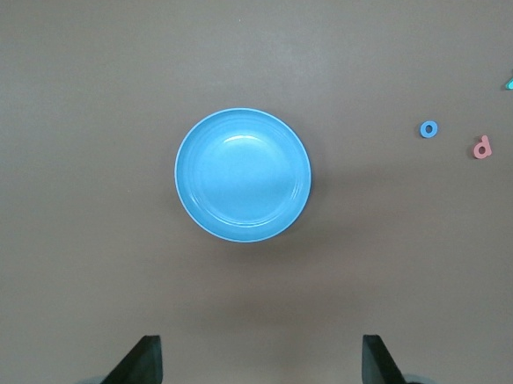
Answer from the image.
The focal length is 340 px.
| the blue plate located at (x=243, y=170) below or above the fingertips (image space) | Above. |
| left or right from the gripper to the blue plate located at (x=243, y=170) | Left. |
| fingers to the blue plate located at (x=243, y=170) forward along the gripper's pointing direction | 358 millimeters. |
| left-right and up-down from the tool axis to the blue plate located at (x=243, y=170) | Left: 52 millimeters, up: 96 millimeters. |
